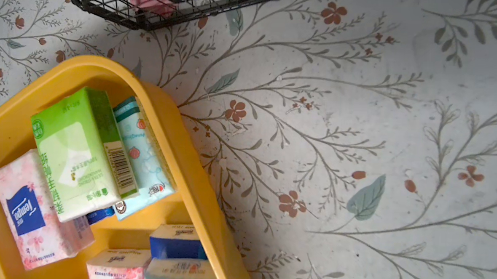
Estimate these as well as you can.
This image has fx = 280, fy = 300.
### If this photo were printed and then turned round through a full circle, which side would the pale blue packet @ <152, 174> be on, right or left?
(A) left (B) right
(A)

### Is the green packet @ <81, 152> neither left of the centre nor in the exact middle of the photo?
(A) yes (B) no
(B)

